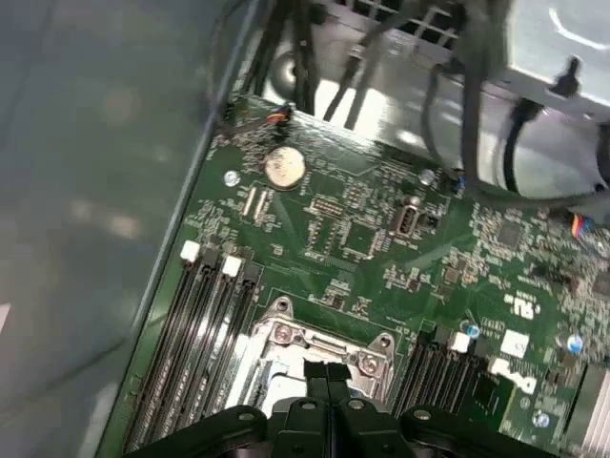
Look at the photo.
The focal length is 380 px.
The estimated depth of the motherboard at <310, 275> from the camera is 195 mm.
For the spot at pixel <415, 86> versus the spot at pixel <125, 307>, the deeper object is the spot at pixel <415, 86>.
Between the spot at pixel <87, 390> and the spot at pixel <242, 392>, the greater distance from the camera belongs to the spot at pixel <242, 392>.
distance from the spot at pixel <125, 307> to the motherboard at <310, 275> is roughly 88 mm
